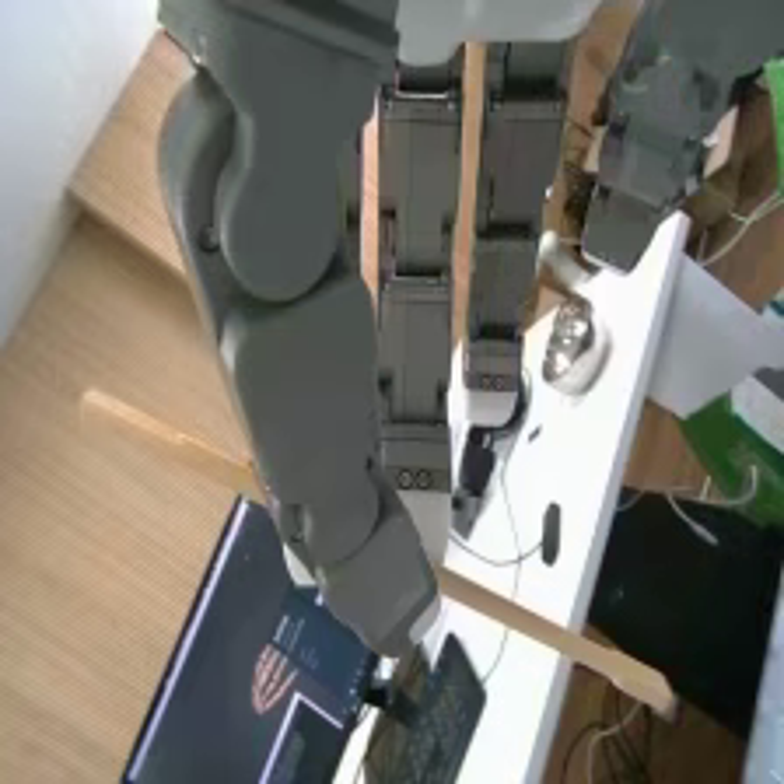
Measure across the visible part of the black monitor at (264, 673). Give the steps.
True size ≈ 31.8 cm
Edge pixels: (179, 638), (354, 711)
Size in the image = √((354 - 179)² + (711 - 638)²) = 190 px
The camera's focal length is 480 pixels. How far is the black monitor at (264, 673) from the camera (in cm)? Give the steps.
Depth = focal length · true size / size in the image = 480 · 31.8 / 190 = 80.3 cm
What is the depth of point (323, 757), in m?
0.81
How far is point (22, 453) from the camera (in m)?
2.31
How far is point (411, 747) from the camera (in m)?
0.73
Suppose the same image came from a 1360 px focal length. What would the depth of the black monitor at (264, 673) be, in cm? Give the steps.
Depth = focal length · true size / size in the image = 1360 · 31.8 / 190 = 227.6 cm
